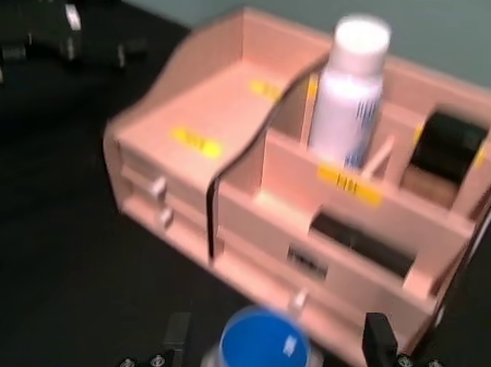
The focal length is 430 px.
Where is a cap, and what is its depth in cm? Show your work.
Pixel: (361, 35)
Opposite edges: (334, 38), (386, 51)
Size in pixels = √((386 - 334)² + (51 - 38)²) = 54 px
Actual size ≈ 3.3 cm
Depth = focal length · actual size / size in pixels = 430 · 3.3 / 54 = 26.3 cm
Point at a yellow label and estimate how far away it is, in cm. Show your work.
Pixel: (349, 184)
Opposite edges: (318, 167), (380, 200)
Size in pixels = √((380 - 318)² + (200 - 167)²) = 70 px
Actual size ≈ 4.9 cm
Depth = focal length · actual size / size in pixels = 430 · 4.9 / 70 = 30.1 cm
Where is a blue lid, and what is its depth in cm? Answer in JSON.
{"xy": [264, 347], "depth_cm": 25.6}
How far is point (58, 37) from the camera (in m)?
0.36
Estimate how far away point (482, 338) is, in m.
0.33
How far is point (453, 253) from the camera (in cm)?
27.9
